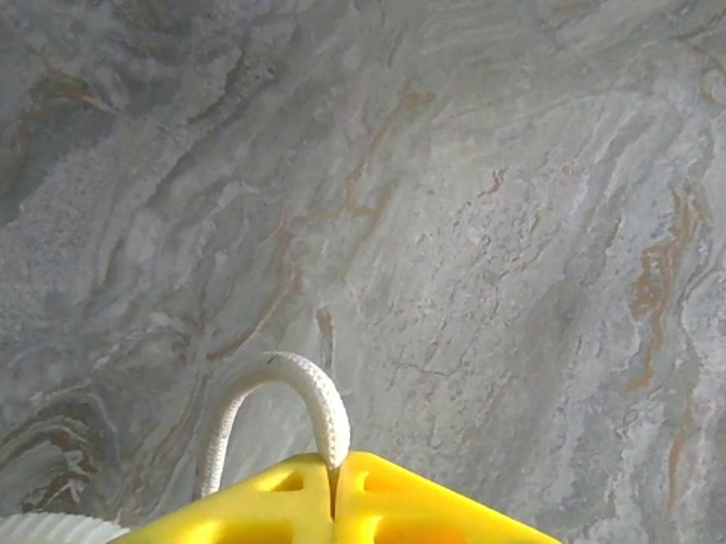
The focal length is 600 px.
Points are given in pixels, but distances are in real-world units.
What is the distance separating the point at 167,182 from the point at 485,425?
16.6cm

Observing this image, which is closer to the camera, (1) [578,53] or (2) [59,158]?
(1) [578,53]

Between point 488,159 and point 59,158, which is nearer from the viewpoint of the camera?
point 488,159

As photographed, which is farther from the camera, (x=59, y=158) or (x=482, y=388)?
(x=59, y=158)

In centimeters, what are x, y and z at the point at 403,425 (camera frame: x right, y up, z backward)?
(1.5, -5.8, -22.7)

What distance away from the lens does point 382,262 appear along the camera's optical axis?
0.238 metres

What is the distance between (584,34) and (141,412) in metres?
0.237

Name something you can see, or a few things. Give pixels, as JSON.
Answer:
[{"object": "white lace", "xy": [314, 397]}]

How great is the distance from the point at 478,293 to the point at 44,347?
187 mm

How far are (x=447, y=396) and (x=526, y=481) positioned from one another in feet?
0.132

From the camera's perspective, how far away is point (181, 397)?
0.240m

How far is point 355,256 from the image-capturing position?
0.787ft

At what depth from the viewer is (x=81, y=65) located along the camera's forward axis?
273 millimetres

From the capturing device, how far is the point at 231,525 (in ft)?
0.230

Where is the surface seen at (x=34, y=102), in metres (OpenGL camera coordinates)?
(-0.158, 0.082, -0.273)

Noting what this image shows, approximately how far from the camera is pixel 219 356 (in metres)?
0.241

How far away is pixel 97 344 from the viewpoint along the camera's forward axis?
24.9 centimetres

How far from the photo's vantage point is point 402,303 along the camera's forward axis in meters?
0.234
